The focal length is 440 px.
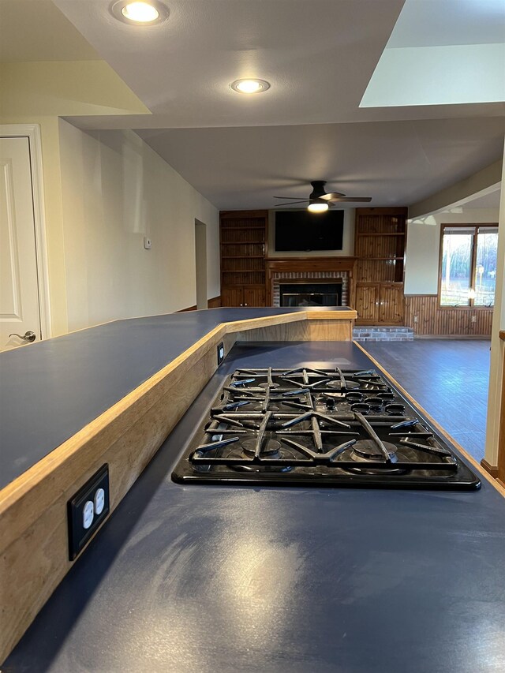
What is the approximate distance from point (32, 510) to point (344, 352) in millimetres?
1959

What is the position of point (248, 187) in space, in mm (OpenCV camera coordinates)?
(-52, -2167, 6457)

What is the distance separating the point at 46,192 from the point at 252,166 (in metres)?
3.07

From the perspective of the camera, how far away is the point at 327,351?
91.6 inches

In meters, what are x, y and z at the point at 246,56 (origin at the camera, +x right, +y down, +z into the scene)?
(-0.03, -1.24, 1.97)

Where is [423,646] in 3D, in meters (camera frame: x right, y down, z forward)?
(0.18, 0.34, 0.48)

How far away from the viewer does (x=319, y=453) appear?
36.1 inches

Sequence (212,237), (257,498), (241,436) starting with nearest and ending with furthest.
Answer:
(257,498)
(241,436)
(212,237)

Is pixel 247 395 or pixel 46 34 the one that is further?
pixel 46 34

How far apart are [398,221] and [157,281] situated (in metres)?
5.89

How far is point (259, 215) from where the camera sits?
8750 millimetres

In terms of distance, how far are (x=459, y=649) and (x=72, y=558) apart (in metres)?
0.49

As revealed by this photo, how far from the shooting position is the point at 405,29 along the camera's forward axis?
233cm

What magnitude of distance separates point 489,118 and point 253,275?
575cm

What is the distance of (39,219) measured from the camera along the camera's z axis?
8.74 ft

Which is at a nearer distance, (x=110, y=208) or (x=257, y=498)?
(x=257, y=498)

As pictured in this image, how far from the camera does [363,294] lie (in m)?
8.88

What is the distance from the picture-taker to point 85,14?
162 centimetres

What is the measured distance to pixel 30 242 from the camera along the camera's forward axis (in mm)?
2689

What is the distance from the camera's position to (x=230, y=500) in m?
0.79

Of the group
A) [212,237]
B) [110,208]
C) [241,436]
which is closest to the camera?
[241,436]

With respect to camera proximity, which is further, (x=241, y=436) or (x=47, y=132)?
(x=47, y=132)

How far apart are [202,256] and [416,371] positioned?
371cm
